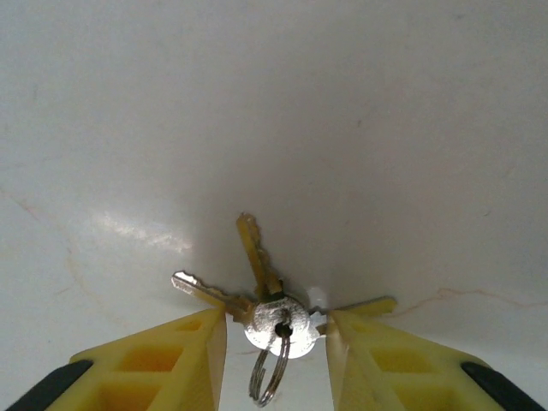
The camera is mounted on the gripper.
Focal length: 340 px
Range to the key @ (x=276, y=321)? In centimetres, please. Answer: around 9.7 centimetres
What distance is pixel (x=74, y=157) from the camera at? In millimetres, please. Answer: around 89 millimetres
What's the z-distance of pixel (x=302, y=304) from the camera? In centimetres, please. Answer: around 9.7 centimetres
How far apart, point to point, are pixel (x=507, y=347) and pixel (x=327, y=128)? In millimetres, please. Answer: around 83 millimetres
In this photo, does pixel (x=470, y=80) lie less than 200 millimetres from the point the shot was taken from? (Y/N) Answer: Y
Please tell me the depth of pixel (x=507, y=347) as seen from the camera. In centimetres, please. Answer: around 9.6 centimetres
